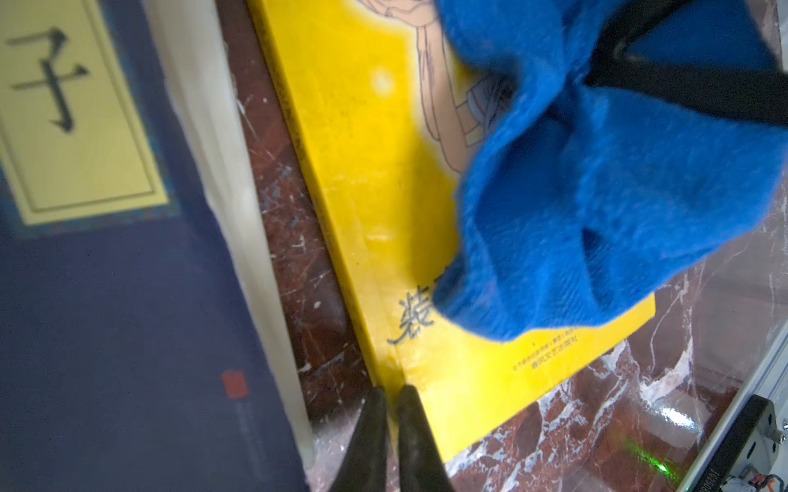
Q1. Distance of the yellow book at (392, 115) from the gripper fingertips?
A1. 0.088 m from the fingertips.

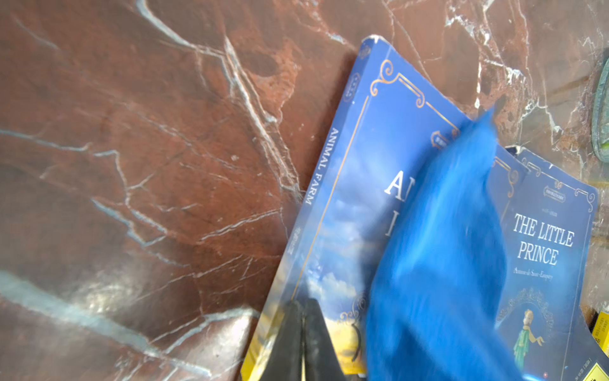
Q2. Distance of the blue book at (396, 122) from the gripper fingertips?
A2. 0.098 m from the fingertips.

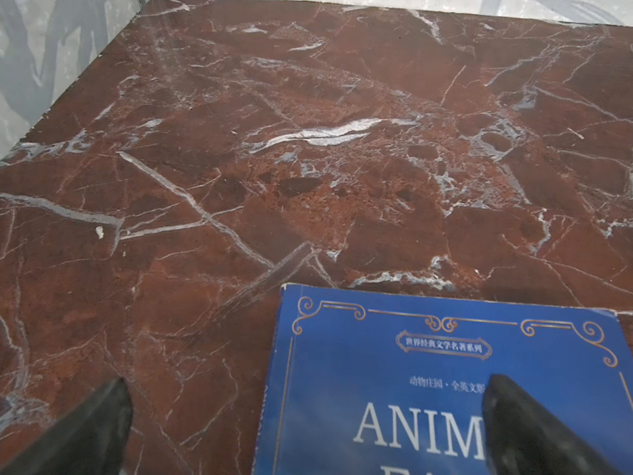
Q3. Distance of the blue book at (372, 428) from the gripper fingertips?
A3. 0.061 m from the fingertips.

